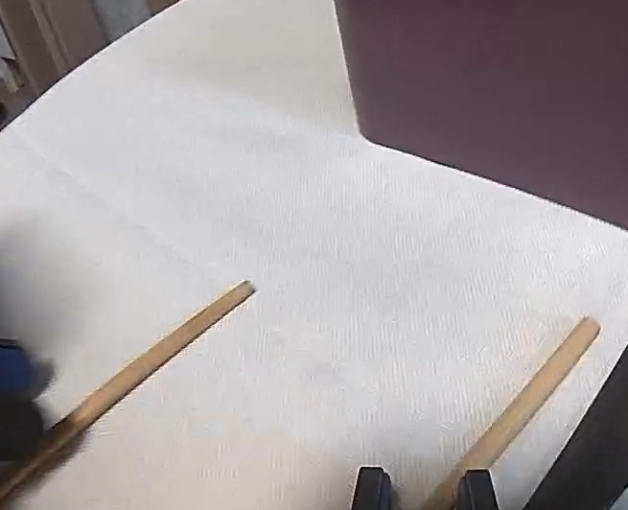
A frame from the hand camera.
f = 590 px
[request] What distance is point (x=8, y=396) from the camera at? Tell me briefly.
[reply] Measured from the camera, point (x=8, y=396) is 13.8 cm away.
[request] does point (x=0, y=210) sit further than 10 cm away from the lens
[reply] yes
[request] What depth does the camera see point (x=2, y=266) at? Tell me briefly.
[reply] Seen from the camera, point (x=2, y=266) lies at a depth of 21.8 cm.
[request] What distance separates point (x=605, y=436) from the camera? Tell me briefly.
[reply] The distance from the camera to point (x=605, y=436) is 12.2 cm.
